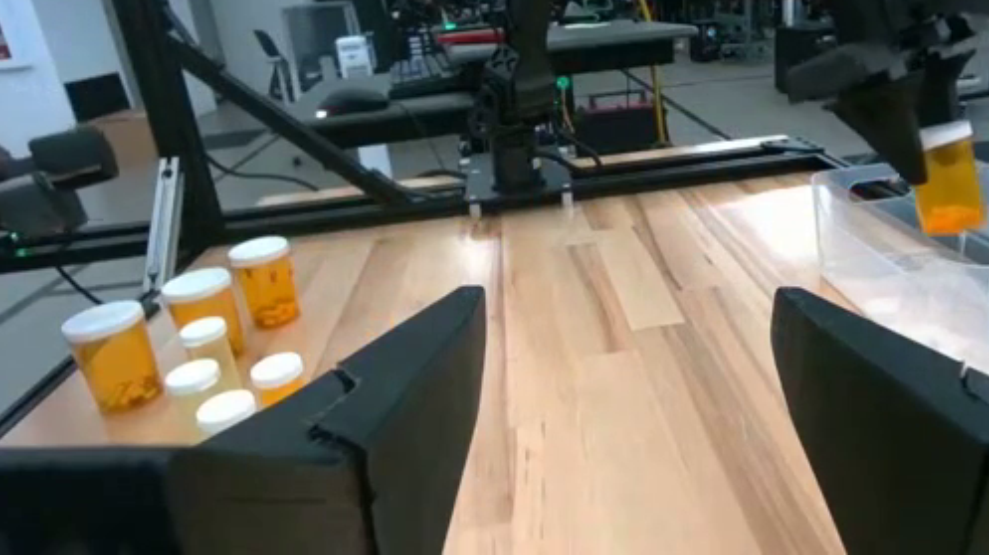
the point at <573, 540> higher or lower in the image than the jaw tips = lower
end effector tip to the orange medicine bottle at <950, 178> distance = 40.1cm
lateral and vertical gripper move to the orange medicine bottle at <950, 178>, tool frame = 23.9cm right, 8.2cm down
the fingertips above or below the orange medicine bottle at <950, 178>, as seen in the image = below
